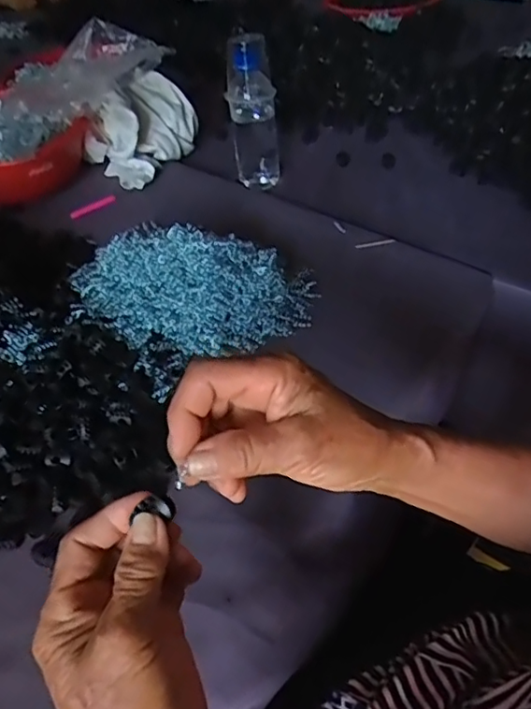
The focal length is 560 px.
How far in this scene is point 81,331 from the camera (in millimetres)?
528

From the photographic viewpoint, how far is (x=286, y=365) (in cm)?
28.0

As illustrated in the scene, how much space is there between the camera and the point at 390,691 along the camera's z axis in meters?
0.31

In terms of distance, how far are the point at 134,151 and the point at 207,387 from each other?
1.969 ft

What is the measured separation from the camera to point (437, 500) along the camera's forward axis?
32.6cm

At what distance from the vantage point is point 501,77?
2.965 ft

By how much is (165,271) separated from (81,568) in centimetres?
34.9

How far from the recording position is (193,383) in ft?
0.89

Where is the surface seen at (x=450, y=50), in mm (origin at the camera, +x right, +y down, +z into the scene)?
(392, -644, 1198)

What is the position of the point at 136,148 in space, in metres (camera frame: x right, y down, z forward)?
(-0.180, -0.289, 0.790)

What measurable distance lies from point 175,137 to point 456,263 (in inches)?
17.62

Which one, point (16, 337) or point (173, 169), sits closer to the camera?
point (16, 337)

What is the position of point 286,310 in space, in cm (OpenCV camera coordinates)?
(2.2, -4.6, 58.5)

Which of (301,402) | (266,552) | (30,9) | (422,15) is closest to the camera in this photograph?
(301,402)

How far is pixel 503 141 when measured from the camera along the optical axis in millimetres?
776

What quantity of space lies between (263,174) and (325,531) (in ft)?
1.77

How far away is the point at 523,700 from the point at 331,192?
2.180 feet

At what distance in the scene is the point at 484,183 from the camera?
29.68 inches

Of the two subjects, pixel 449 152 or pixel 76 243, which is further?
pixel 449 152

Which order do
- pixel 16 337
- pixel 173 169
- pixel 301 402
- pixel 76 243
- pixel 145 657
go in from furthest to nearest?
pixel 173 169 → pixel 76 243 → pixel 16 337 → pixel 301 402 → pixel 145 657

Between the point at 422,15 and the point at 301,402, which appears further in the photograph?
the point at 422,15

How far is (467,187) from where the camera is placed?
2.485 feet

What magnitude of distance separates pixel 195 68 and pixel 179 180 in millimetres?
539
